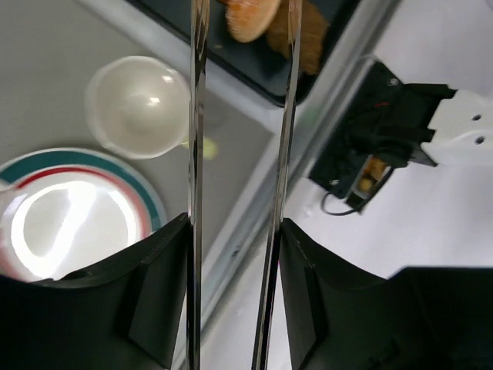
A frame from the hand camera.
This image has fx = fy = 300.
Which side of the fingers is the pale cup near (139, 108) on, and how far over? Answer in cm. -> 8.6 cm to the left.
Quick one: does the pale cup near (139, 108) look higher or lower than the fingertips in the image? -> Higher.
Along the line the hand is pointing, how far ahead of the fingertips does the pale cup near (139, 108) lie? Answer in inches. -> Roughly 5.2 in.
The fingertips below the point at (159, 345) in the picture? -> No.
